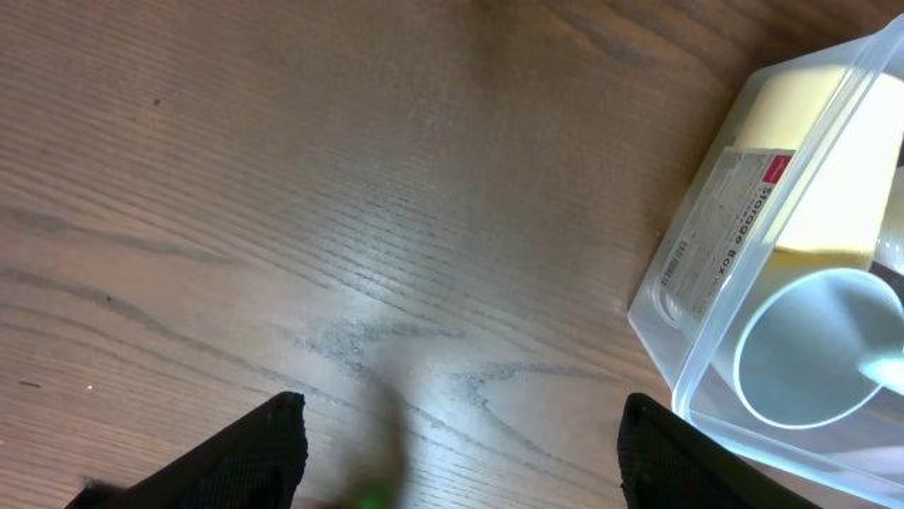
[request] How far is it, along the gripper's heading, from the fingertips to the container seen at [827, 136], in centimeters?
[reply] 9.8 cm
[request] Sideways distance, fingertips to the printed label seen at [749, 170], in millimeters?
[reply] 135 mm to the right
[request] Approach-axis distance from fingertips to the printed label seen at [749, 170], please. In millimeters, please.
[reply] 135 mm
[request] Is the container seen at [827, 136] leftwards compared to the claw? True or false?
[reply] false
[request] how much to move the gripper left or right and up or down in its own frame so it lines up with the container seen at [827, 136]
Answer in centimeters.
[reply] 13.6 cm to the right, 3.8 cm up
